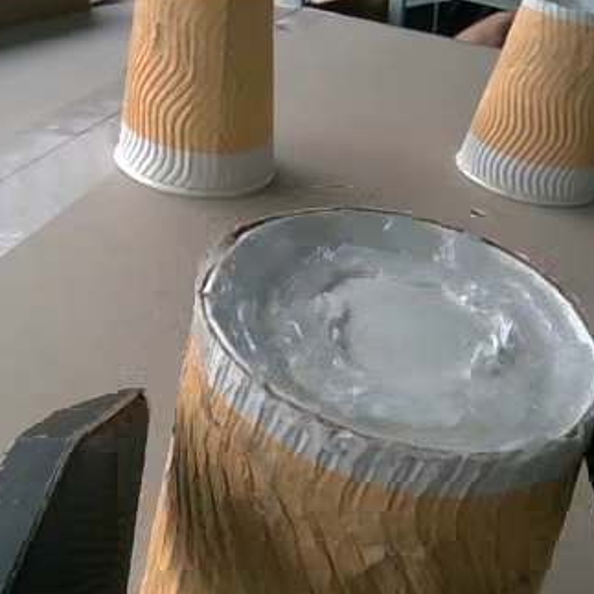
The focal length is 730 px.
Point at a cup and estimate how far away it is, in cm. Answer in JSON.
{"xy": [368, 532], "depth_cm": 7.5}
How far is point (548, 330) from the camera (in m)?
0.091
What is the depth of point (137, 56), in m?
0.275
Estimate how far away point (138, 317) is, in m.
0.222
